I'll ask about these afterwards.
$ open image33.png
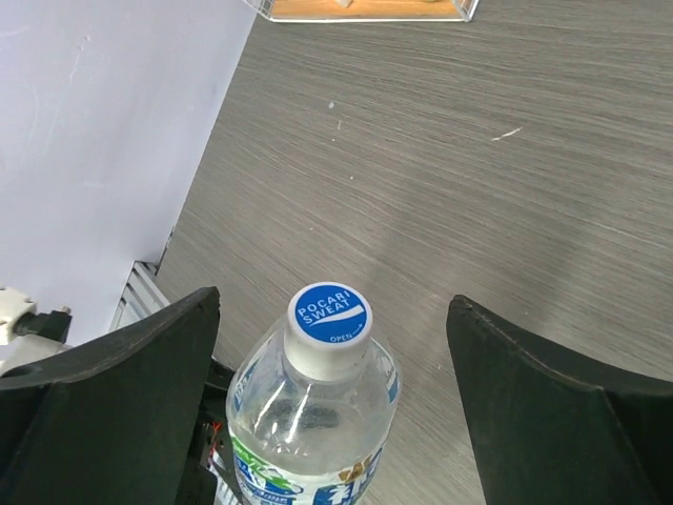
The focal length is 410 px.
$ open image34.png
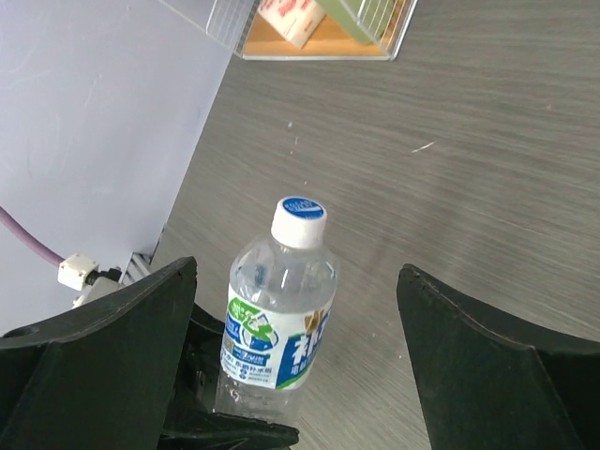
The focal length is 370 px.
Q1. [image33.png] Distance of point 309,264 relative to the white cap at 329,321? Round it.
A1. 0.32 meters

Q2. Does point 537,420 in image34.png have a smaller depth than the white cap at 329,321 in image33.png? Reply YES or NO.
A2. YES

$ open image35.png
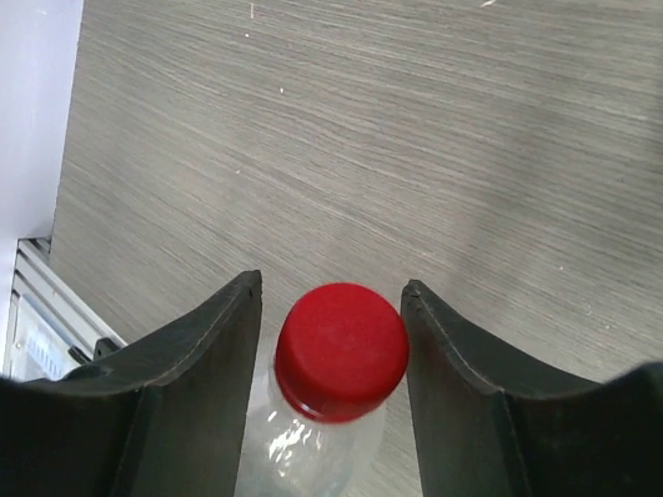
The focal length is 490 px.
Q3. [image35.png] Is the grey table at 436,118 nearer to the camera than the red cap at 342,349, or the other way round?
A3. The red cap

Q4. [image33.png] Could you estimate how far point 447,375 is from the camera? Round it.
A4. 0.34 meters

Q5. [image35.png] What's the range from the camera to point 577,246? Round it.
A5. 0.24 meters

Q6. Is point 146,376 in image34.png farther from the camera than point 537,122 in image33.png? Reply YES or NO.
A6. NO

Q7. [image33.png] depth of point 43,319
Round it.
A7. 0.18 meters

